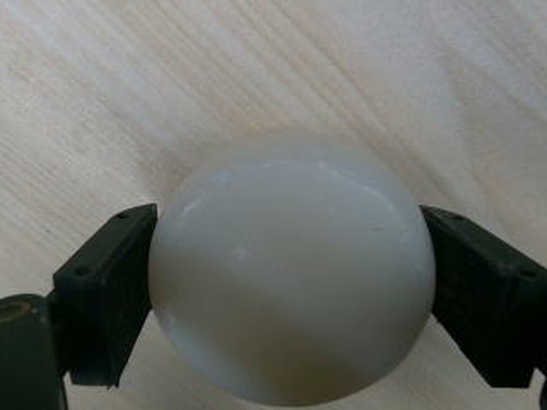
- Based on this photo, what's the distance between the white soap bar at (x=289, y=270) and the surface at (x=351, y=275)?
- 1.3 cm.
- Compute the depth of the white soap bar at (x=289, y=270) in camera coordinates.
- 7.7 cm.
- Taking 5.8 cm as the threshold, is the surface at (x=243, y=108) beyond it from the camera?
- Yes.
